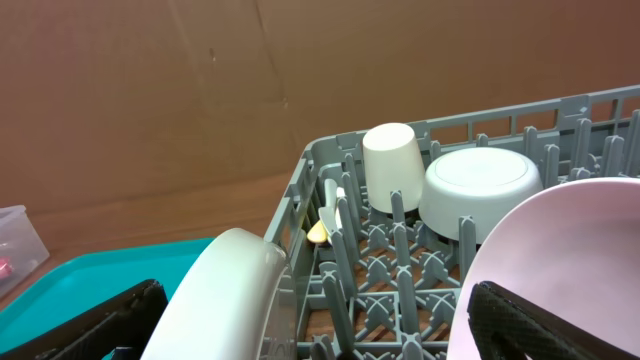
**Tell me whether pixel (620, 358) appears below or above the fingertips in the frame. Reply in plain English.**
Pixel (620, 358) appears below the fingertips in the frame.

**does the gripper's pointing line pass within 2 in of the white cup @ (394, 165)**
no

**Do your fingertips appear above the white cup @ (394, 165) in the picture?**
No.

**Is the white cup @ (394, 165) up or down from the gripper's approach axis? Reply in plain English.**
Move down.

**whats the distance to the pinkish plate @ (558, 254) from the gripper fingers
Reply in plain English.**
About 5 in from the pinkish plate @ (558, 254).

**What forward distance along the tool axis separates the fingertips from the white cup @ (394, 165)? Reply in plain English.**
Something like 10 in.

